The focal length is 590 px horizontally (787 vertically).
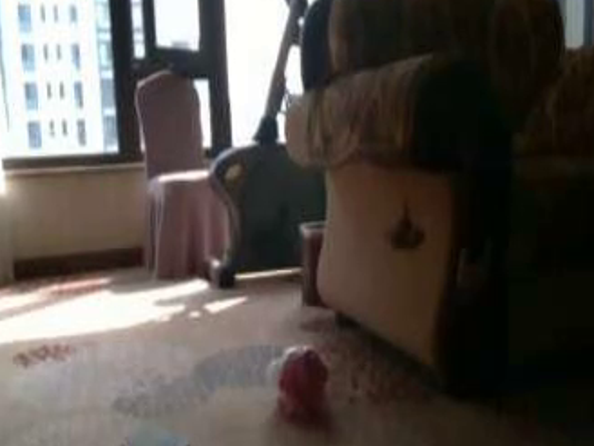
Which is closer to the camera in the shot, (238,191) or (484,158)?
(484,158)

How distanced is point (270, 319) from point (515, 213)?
3.636 ft

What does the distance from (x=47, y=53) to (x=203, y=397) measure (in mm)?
2674

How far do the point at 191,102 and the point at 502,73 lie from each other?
220.7 cm

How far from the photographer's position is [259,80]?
415.3 centimetres

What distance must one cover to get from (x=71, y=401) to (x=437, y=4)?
5.154 ft

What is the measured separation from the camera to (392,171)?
1.782 metres

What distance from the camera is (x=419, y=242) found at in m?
1.432

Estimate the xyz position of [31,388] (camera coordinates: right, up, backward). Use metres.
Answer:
(-0.795, -0.375, -1.766)

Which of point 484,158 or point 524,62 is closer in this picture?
point 484,158

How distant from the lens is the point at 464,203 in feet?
4.919

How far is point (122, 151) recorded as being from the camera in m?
3.875

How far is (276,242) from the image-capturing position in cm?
318.8

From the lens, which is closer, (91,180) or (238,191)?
(238,191)

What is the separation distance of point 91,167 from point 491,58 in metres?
2.489

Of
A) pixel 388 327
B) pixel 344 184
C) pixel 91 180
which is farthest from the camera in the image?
pixel 91 180

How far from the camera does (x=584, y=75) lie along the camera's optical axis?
6.476 feet

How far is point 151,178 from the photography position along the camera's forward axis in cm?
364.9

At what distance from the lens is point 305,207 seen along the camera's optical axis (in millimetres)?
3239

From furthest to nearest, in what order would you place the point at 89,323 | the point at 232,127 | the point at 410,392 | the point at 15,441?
1. the point at 232,127
2. the point at 89,323
3. the point at 410,392
4. the point at 15,441

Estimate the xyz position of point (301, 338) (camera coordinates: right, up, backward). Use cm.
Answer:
(1.9, -31.2, -210.8)

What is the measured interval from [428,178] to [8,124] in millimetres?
2940

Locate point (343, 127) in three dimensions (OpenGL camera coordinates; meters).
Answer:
(0.136, 0.204, -1.728)
